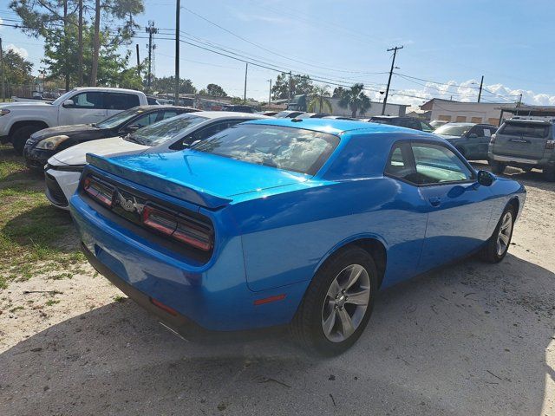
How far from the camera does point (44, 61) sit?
95.6ft

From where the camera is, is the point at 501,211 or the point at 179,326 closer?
the point at 179,326

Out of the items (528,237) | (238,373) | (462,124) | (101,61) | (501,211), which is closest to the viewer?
(238,373)

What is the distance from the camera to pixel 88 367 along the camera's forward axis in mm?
2469

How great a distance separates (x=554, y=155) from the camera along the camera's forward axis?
10992 mm

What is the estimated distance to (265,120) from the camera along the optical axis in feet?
12.6

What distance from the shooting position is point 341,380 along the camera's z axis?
8.25 ft

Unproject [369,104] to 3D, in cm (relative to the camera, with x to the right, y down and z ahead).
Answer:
(1466, -1645, 6353)

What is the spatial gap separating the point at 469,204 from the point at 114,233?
309 cm

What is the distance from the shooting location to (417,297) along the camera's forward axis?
12.3 ft

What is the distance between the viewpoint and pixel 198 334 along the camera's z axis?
208cm

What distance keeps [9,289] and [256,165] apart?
236cm

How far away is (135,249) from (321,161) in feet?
4.28

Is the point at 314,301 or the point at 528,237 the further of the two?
the point at 528,237

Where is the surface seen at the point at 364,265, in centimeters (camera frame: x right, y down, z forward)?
(59, 39, 271)

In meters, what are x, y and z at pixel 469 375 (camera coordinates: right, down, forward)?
(1.28, 1.12, 2.67)

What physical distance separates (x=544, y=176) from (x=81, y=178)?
41.8 feet

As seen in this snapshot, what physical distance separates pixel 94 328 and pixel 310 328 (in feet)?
5.21

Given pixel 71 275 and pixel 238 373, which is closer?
pixel 238 373

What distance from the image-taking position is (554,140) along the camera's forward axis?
11.0 metres

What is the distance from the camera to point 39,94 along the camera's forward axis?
108ft

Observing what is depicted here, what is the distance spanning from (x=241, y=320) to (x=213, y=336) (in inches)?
6.6

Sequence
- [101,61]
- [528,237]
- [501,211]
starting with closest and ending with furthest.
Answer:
1. [501,211]
2. [528,237]
3. [101,61]
